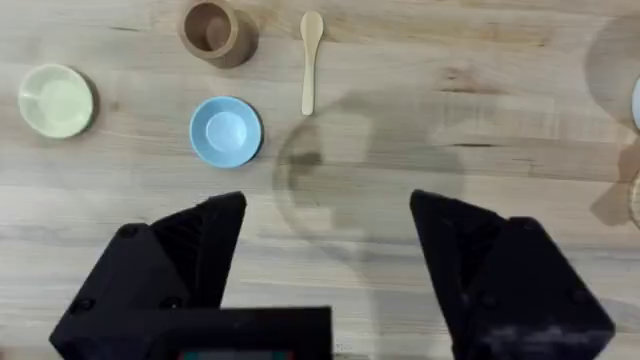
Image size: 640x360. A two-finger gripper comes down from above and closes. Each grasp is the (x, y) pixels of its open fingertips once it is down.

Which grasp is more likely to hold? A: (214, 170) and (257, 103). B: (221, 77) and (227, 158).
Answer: A

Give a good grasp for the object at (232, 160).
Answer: [[224, 92], [231, 172]]

